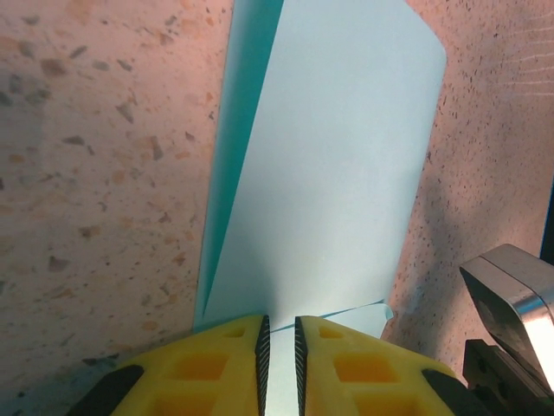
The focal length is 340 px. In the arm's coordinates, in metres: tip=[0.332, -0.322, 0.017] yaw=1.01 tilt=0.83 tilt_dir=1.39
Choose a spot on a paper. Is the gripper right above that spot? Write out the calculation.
Paper: pixel (338, 147)
Where the gripper would land: (266, 323)
Error right in the image: about 0.029 m
Error up in the image: about 0.049 m
Image right, in the arm's axes = (cos(yaw), sin(yaw)) = (cos(1.01), sin(1.01)) = (0.532, 0.847)
Image up, in the arm's axes = (-sin(yaw), cos(yaw)) = (-0.847, 0.532)
Move = error right * image right + error up * image up = 0.029 * (0.532, 0.847) + 0.049 * (-0.847, 0.532) = (-0.026, 0.051) m
Target = tip + move = (0.332, -0.322) + (-0.026, 0.051) = (0.306, -0.271) m
Length of the move = sqrt((-0.026)^2 + 0.051^2) = 0.057 m
Lined up (within 0.02 m)? 0.057 >= 0.02, so no
